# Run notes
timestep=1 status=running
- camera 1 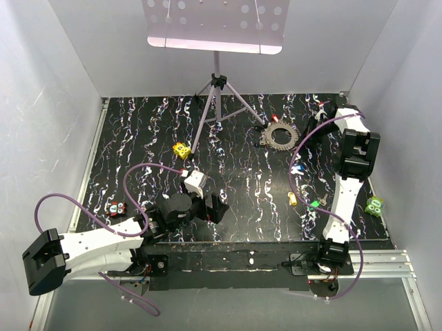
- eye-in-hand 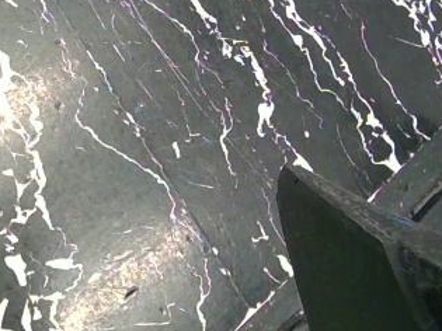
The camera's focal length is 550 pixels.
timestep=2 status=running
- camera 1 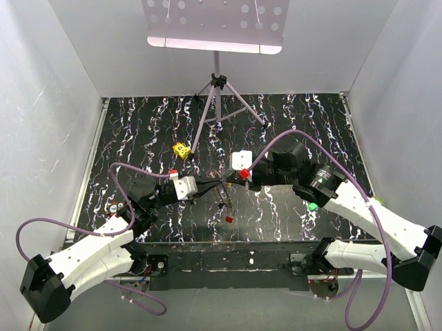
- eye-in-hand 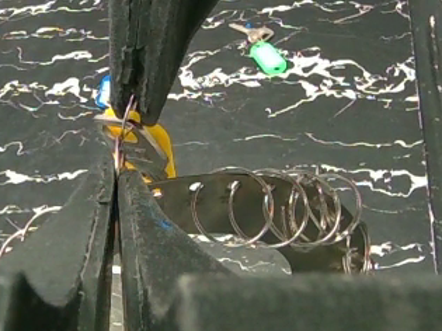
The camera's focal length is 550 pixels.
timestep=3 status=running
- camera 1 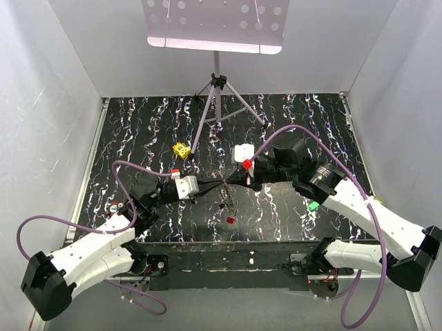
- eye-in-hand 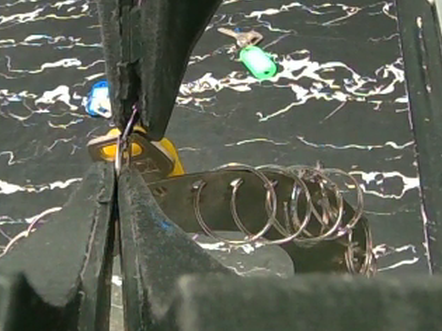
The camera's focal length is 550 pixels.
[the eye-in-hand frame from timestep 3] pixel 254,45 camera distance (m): 0.566
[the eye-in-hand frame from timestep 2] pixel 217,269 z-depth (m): 0.084
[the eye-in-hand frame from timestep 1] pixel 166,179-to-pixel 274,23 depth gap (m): 0.058
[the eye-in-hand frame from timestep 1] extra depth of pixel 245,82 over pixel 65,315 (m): 0.076
